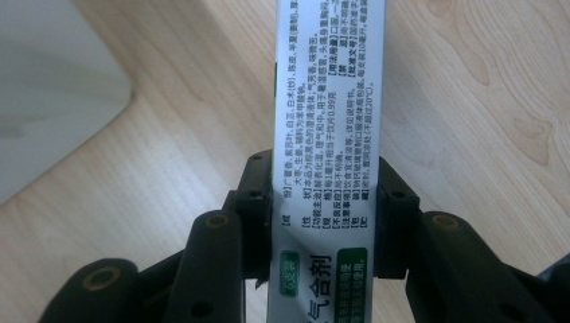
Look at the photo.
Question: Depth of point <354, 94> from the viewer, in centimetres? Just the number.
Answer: 8

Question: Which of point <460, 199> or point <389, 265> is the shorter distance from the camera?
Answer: point <389, 265>

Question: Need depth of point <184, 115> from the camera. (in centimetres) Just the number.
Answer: 18

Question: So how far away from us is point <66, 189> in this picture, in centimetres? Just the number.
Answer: 18

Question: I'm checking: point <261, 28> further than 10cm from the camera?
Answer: yes

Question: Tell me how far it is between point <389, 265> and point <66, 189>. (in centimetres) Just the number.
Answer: 19

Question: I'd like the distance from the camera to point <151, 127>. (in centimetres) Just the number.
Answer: 18

